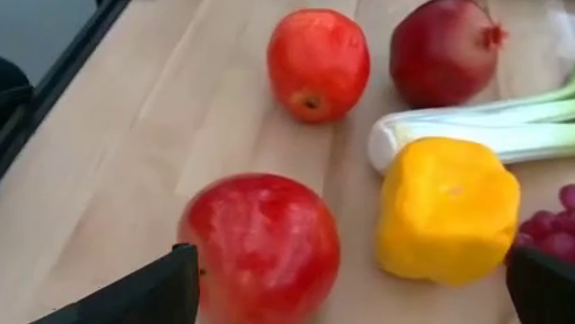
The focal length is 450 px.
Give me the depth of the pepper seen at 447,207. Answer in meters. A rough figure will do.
0.22
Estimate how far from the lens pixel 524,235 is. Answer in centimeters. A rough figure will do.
27
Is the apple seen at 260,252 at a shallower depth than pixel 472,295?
Yes
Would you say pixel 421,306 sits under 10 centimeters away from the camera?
No
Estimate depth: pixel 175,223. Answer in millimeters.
275
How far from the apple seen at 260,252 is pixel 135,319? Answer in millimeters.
125
